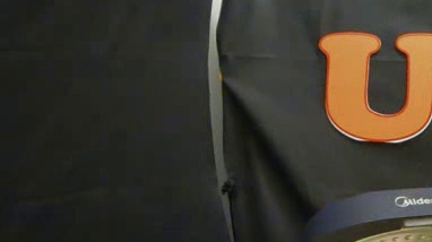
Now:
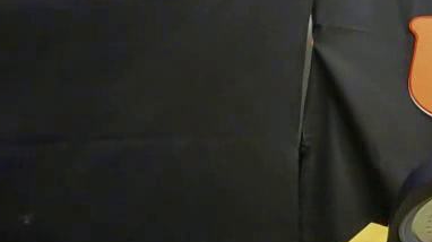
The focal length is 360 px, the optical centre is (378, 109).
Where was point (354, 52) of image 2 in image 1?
[265, 79]
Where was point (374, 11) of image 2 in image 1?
[281, 34]
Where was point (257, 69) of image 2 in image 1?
[164, 110]
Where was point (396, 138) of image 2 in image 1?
[321, 167]
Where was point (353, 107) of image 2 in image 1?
[272, 138]
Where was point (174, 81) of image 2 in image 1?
[80, 134]
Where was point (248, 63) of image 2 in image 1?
[154, 105]
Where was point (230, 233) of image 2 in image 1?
out of view
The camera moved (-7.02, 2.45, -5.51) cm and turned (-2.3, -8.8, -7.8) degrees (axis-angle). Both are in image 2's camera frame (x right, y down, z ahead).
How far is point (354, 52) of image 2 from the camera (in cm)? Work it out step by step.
In image 1: (265, 79)
Lens distortion: too large to triangulate
Depth ~ 98.0 cm
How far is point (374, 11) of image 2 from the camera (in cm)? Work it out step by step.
In image 1: (281, 34)
Lens distortion: too large to triangulate
Depth ~ 97.4 cm
